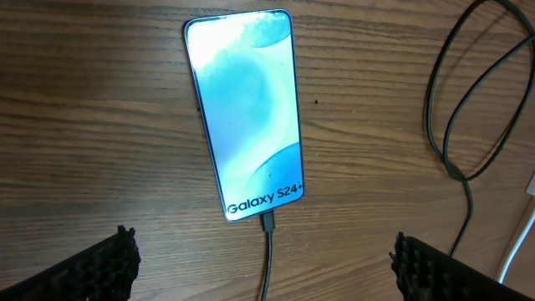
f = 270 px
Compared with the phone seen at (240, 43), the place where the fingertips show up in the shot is lower.
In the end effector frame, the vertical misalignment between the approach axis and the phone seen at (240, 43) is 57 millimetres up.
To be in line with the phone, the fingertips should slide 18 millimetres to the left.
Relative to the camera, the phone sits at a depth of 184 millimetres.
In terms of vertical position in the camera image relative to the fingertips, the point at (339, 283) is further down.
